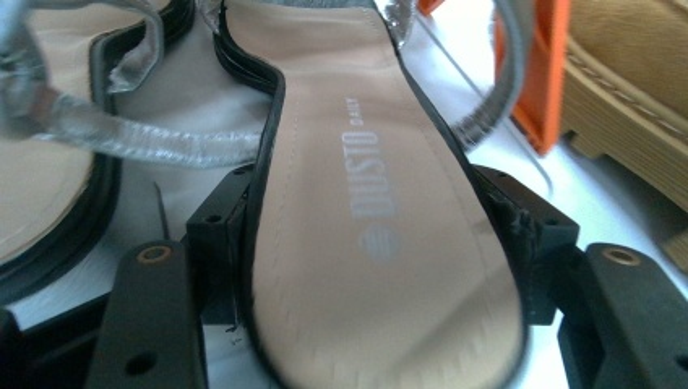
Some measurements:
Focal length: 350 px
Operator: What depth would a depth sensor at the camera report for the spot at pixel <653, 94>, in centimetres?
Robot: 13.5 centimetres
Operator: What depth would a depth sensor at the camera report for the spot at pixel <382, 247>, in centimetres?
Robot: 7.1 centimetres
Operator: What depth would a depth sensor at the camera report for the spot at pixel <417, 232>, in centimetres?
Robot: 7.4 centimetres
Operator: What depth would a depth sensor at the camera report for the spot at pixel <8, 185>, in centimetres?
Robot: 7.0 centimetres
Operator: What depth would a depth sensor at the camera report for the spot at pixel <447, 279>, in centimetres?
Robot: 6.7 centimetres
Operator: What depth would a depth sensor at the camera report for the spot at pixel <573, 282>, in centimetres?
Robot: 6.9 centimetres
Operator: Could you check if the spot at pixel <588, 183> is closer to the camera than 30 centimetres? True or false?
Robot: true
